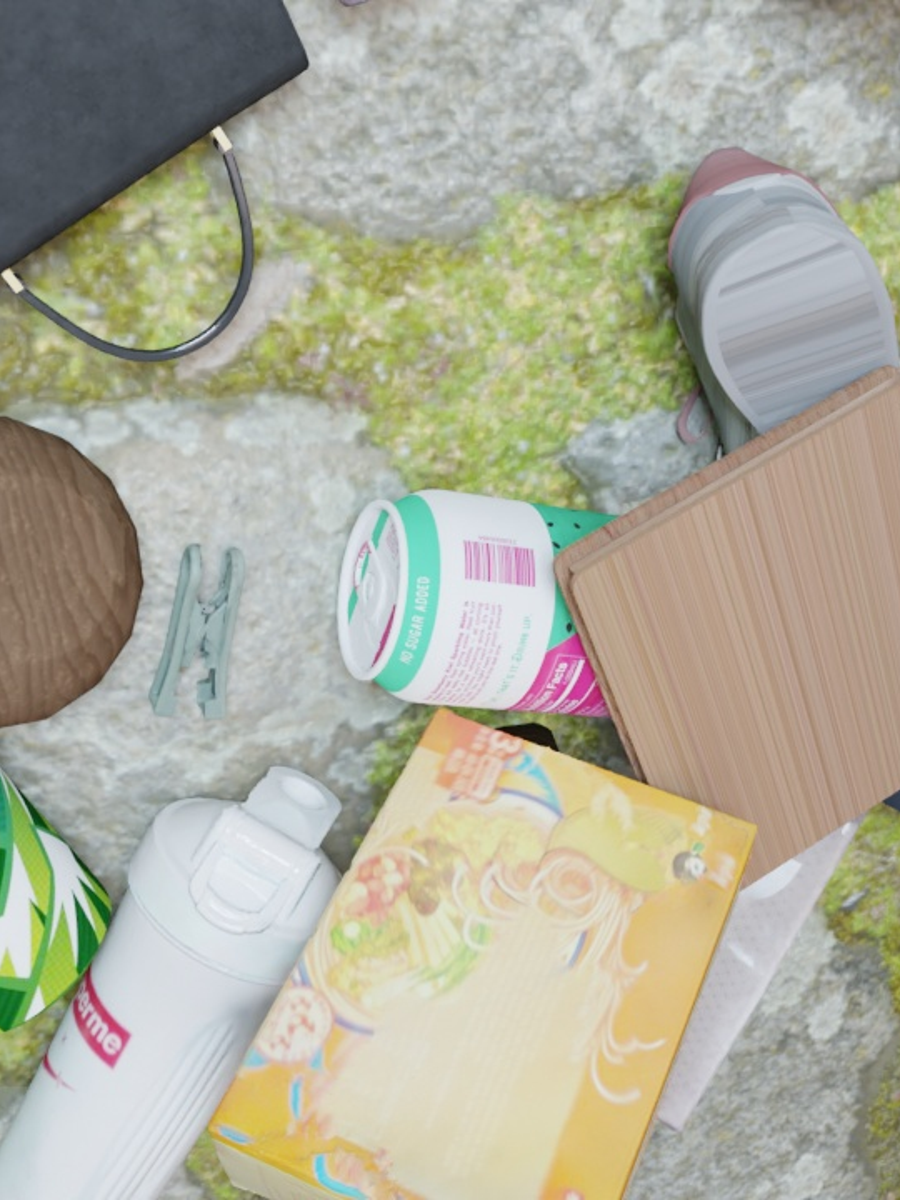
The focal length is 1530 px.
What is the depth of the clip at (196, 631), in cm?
63.2
